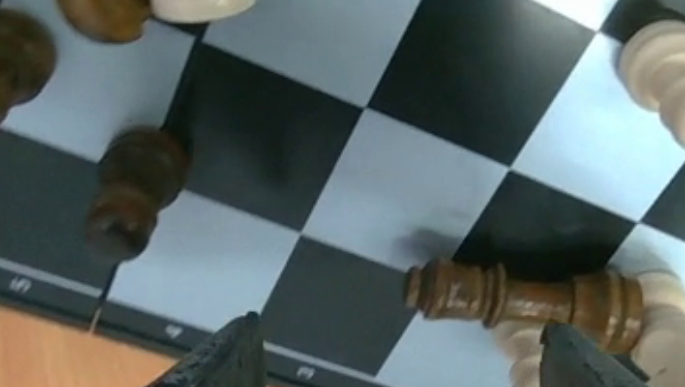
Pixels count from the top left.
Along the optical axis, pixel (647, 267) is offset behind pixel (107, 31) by 43 mm.
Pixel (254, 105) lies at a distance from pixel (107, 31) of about 32 mm.
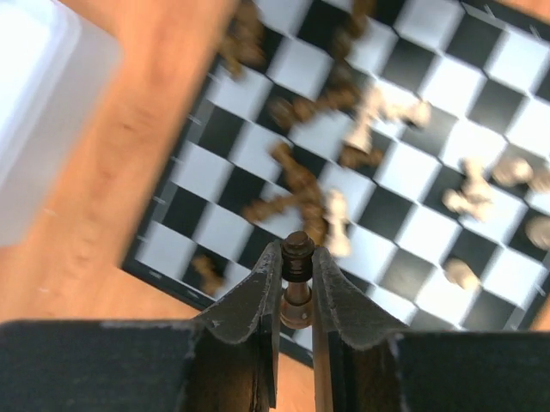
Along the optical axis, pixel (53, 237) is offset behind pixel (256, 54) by 67 mm.
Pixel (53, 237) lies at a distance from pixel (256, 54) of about 218 mm.
